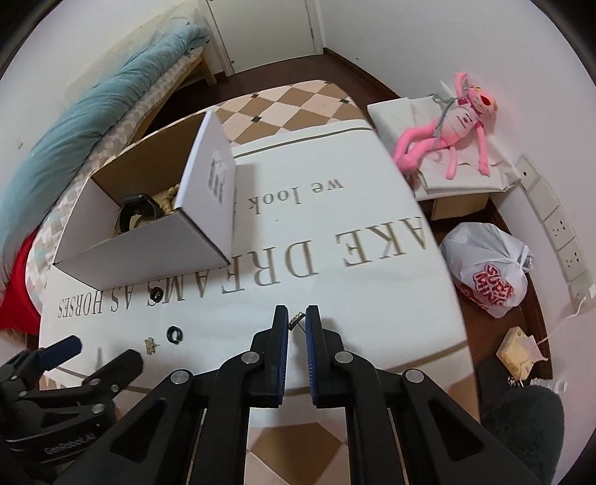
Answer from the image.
Find the pink plush toy and give the pixel. Answer "can't see it" if you can't see it. -> (x=443, y=134)
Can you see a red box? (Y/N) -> N
How far away does pixel (x=418, y=90) sit from the point where this was shot? Roughly is fine. -> 691 mm
